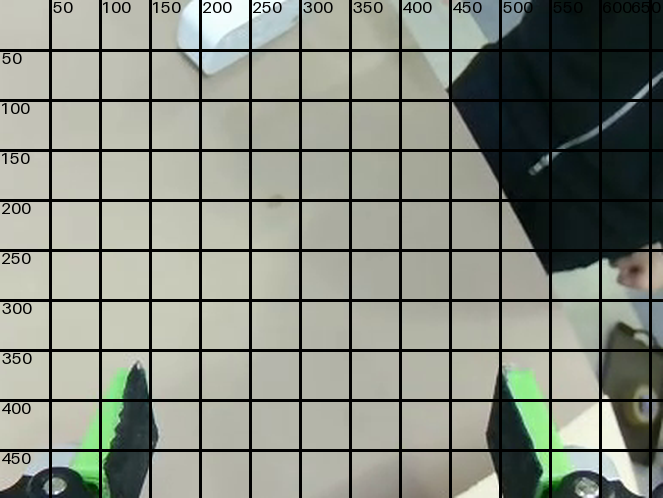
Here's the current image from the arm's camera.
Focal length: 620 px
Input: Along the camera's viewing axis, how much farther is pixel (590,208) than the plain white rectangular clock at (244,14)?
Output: About 172 mm.
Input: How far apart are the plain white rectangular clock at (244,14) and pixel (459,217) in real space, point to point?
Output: About 285 mm.
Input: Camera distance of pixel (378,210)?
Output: About 585 mm.
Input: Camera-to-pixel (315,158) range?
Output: About 584 mm.
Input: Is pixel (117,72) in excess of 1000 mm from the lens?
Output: No.
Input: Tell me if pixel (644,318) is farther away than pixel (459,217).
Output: Yes.
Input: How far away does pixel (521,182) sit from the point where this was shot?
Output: About 753 mm.
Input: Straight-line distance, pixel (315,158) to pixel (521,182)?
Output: About 305 mm.
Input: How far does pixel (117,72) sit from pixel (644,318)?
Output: About 1759 mm.
